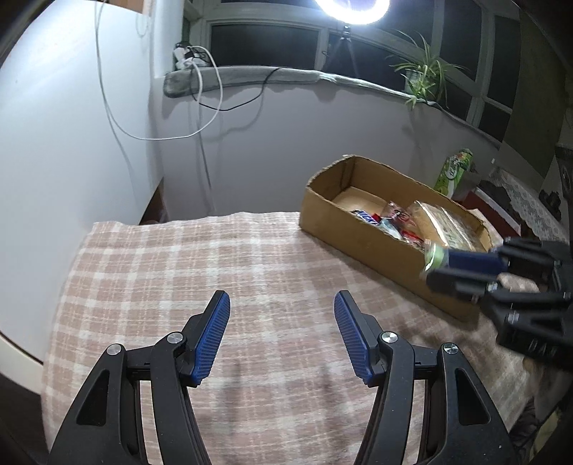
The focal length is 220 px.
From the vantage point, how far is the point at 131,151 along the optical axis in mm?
386

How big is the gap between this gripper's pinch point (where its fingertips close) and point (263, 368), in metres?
0.077

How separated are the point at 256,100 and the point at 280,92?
69mm

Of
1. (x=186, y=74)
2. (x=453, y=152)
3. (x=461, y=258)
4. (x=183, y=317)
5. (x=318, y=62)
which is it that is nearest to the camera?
(x=461, y=258)

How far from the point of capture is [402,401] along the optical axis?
4.3 cm

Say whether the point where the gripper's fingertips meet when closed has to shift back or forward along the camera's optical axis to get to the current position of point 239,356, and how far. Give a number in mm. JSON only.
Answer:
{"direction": "forward", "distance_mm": 31}

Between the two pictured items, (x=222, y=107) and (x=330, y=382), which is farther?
(x=222, y=107)

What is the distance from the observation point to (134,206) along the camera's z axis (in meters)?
0.423

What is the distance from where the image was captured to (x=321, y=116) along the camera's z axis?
57.1cm

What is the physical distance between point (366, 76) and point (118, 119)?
2.290 feet

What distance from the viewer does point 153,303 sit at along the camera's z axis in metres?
0.184

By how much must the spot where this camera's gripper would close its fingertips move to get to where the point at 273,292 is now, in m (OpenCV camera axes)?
(-0.008, 0.018, 0.080)

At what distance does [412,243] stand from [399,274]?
53mm

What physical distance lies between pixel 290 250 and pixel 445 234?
0.616 ft

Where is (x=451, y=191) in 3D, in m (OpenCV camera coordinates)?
(0.729, -0.201, 0.730)

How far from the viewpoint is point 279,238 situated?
0.265 metres

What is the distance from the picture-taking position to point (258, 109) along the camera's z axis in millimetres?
534

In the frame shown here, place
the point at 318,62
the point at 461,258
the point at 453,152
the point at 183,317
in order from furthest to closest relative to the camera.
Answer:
the point at 318,62 > the point at 453,152 > the point at 183,317 > the point at 461,258

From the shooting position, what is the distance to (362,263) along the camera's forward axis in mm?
243

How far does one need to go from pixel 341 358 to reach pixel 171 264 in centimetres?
19.7

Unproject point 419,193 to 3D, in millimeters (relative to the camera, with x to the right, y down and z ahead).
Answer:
(219, -71, 300)

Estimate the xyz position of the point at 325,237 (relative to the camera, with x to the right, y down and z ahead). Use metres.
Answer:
(0.051, -0.001, 0.258)

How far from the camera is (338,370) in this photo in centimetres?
15.7

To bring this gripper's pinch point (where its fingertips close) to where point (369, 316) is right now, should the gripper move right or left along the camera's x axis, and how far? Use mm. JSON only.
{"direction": "right", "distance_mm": 40}

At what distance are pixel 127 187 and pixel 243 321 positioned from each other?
403 mm

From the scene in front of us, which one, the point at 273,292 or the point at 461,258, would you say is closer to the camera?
the point at 461,258

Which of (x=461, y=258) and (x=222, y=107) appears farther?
(x=222, y=107)
